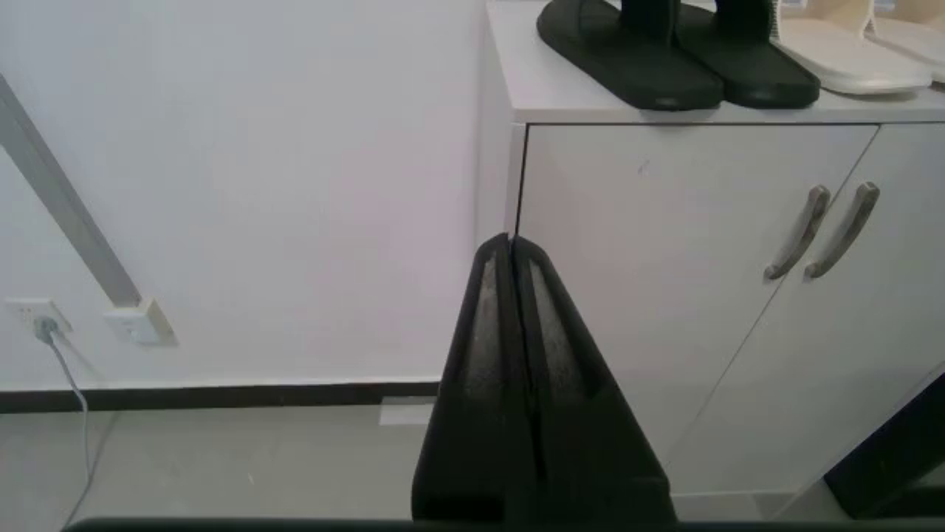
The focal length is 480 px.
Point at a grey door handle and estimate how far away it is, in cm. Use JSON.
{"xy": [818, 197], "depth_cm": 31.2}
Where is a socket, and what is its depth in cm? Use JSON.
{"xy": [27, 308], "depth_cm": 66.7}
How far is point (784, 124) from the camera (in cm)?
28.3
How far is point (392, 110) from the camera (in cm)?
51.5
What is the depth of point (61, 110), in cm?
49.5
